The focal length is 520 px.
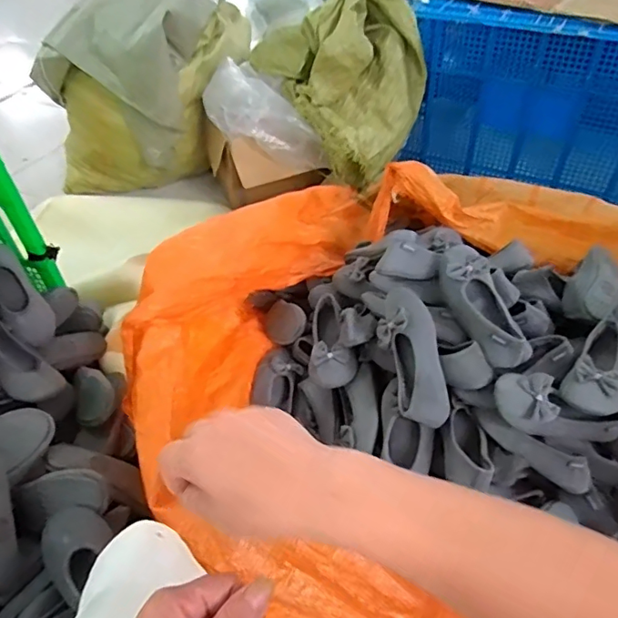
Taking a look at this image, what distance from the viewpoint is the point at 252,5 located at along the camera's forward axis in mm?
2130

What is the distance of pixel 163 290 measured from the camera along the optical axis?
3.070 feet

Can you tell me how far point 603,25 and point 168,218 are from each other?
137.0 cm

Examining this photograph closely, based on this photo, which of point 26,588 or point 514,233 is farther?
point 514,233

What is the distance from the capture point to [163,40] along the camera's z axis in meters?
1.396

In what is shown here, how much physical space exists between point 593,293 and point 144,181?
1.414 metres

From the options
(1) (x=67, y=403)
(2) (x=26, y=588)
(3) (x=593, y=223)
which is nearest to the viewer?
(2) (x=26, y=588)

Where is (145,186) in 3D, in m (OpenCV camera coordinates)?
(-0.555, -0.417, 1.800)

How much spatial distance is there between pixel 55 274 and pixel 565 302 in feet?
3.603

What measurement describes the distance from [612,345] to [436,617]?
56.5 cm

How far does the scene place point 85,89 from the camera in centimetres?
157.1

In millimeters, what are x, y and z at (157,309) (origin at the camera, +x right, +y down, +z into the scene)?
(-261, 0, 913)

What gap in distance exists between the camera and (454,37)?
60.68 inches

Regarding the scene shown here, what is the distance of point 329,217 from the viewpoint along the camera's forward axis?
4.759ft

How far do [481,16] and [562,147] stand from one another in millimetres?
454

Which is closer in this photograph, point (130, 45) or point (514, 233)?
point (514, 233)

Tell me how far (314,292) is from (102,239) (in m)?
0.815

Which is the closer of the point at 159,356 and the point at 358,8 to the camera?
the point at 159,356

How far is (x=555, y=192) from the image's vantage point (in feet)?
4.291

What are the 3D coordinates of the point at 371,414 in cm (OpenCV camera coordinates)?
(11.6, 19.5, 96.0)

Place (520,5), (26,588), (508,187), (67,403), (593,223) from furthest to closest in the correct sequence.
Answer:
(520,5) > (508,187) > (593,223) > (67,403) > (26,588)

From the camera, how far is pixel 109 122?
1657 mm

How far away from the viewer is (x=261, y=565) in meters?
0.741
